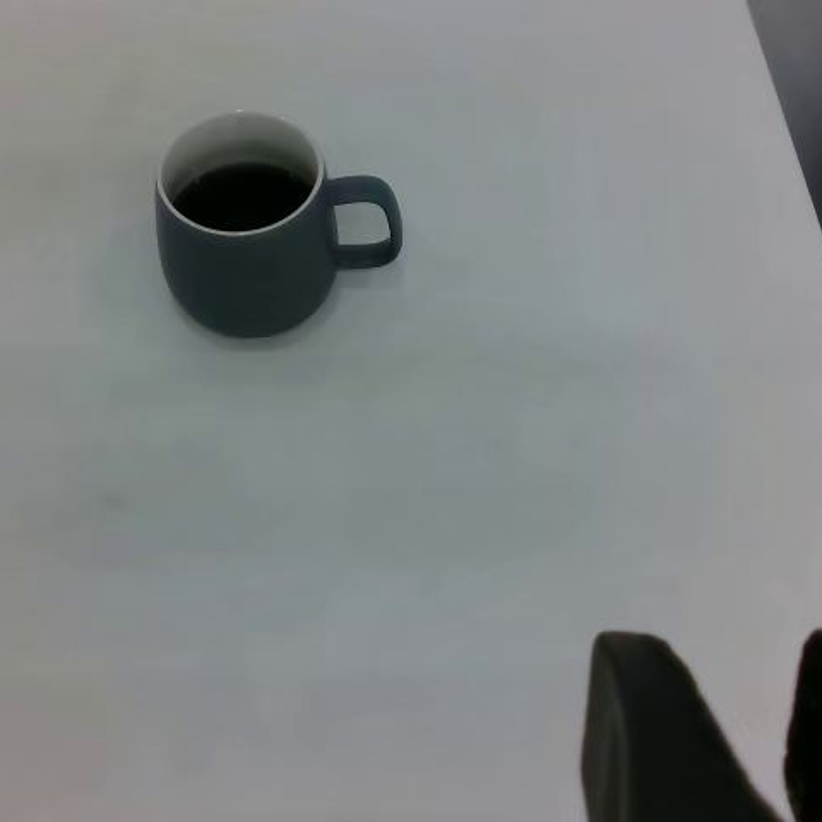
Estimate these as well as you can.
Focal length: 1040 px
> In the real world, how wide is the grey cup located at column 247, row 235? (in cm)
About 10 centimetres, judging by the image.
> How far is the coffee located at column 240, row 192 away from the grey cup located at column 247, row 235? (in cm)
I'd say 8 centimetres.
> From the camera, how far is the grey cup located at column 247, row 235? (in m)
The grey cup located at column 247, row 235 sits about 0.49 metres away.
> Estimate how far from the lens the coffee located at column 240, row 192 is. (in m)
0.57 metres or so.
